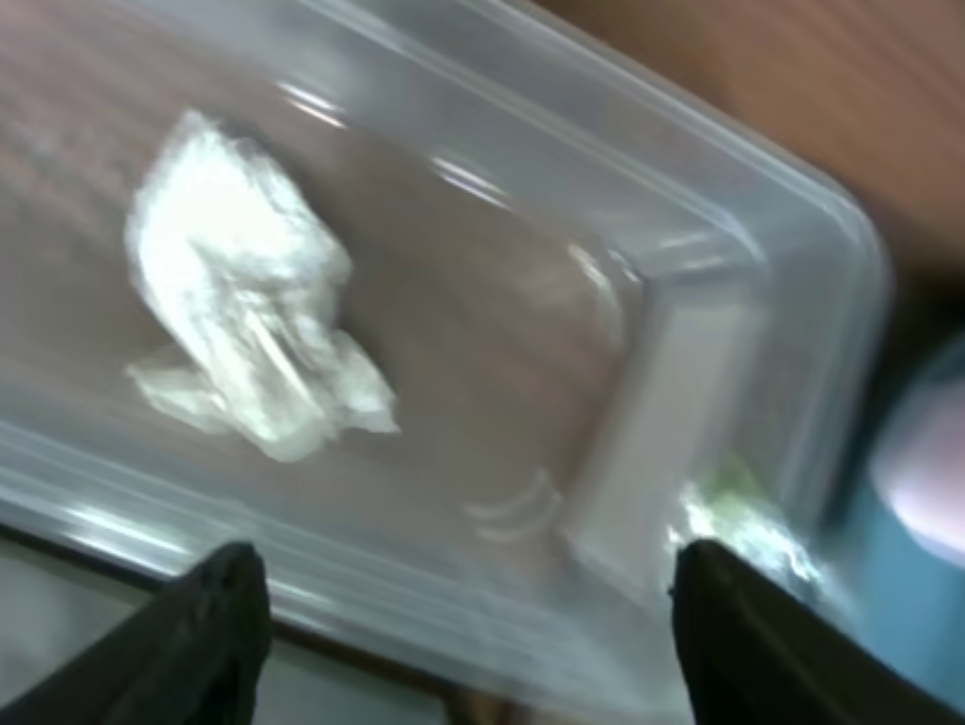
**How much farther forward along the approach axis is the silver foil located at (241, 264) than the fingertips?**
0.124 meters

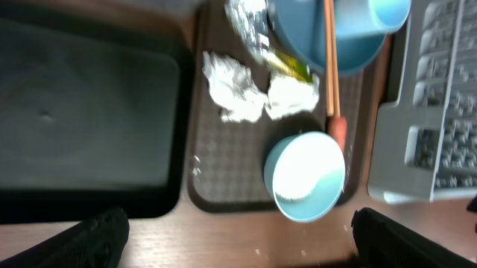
**How much farther forward along the approach axis is the brown tray located at (229, 146) than the fingertips?**
0.208 meters

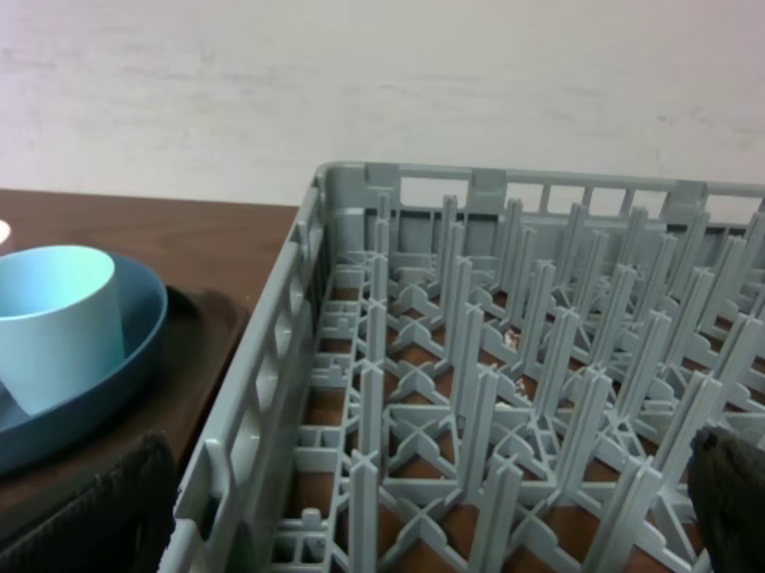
**How much farther forward along the approach axis is the light-blue cup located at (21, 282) than the fingertips?**
0.201 meters

